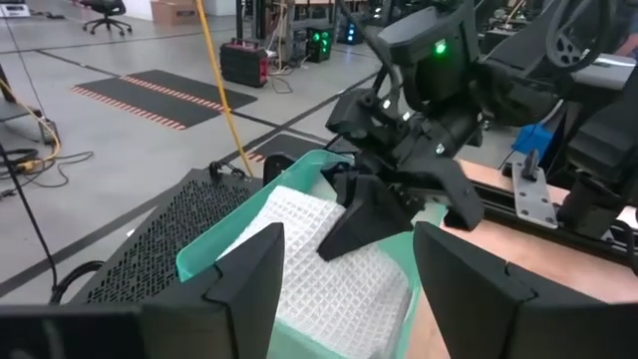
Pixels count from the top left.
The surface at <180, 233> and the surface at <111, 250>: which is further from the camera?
the surface at <111, 250>
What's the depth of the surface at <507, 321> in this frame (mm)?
62 mm
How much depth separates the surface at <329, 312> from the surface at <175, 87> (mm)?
3051 mm
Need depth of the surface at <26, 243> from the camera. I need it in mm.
1454 mm
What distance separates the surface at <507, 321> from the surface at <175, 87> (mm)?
3722 mm
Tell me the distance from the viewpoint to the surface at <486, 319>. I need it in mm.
68 mm
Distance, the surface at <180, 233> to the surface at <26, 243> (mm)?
1223 mm
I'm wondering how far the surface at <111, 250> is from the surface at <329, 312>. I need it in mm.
1561 mm
